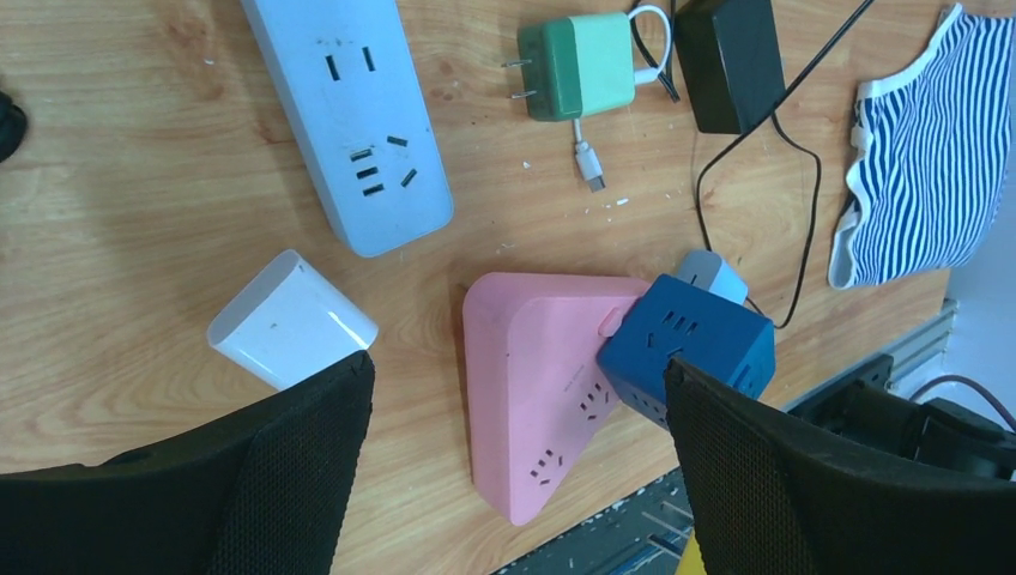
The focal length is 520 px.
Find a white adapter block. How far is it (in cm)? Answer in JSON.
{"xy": [333, 44], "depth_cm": 16.5}
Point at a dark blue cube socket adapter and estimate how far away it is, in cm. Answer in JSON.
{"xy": [682, 322], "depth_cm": 24.3}
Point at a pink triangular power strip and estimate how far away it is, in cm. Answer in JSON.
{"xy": [540, 320], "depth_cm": 21.8}
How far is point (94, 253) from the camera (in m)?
0.165
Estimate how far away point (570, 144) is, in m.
0.262
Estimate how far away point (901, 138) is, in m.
0.459
